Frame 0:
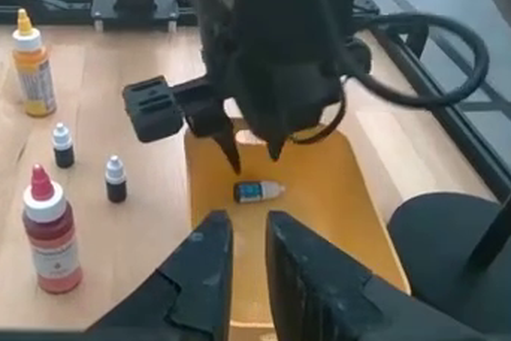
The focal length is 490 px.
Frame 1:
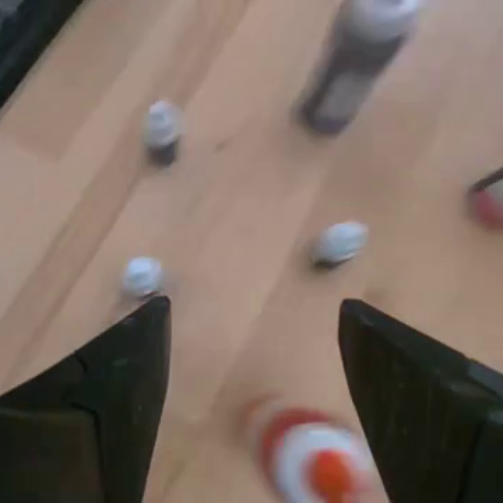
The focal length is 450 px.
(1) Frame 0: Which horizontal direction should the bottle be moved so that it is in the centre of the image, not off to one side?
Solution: Right
